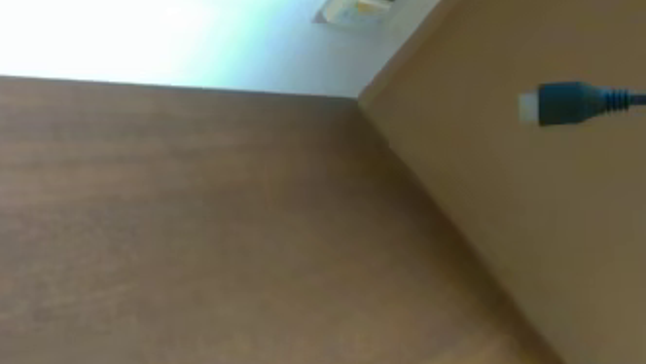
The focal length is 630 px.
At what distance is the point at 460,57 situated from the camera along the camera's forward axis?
3.167 feet

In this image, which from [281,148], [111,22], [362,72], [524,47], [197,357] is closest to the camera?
[197,357]

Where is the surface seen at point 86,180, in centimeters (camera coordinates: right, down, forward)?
(-20.8, -0.2, 58.7)

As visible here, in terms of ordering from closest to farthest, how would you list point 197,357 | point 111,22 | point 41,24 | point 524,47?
1. point 197,357
2. point 41,24
3. point 111,22
4. point 524,47

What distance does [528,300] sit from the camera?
0.91 m

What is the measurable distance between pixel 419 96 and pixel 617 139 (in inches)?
12.59

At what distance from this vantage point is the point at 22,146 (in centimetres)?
57.1

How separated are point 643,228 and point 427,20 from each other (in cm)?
45.5

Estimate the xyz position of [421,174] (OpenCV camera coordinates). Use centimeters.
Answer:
(16.2, -1.3, 101.9)

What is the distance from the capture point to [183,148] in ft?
2.31

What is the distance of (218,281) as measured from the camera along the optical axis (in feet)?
1.95

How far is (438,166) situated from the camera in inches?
39.30

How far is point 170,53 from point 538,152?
520 mm

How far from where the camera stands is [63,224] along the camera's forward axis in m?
0.54

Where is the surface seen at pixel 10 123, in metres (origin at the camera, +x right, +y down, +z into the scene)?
(-0.270, -0.051, 0.581)

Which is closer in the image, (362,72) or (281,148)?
(281,148)

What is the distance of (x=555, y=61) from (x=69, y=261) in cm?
67.7

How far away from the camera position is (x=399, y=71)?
3.383ft

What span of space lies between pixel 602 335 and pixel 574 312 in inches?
1.90

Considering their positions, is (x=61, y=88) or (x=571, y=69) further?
(x=571, y=69)

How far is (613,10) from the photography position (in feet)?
2.67

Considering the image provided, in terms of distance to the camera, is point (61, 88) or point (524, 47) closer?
point (61, 88)

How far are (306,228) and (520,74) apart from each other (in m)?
0.41
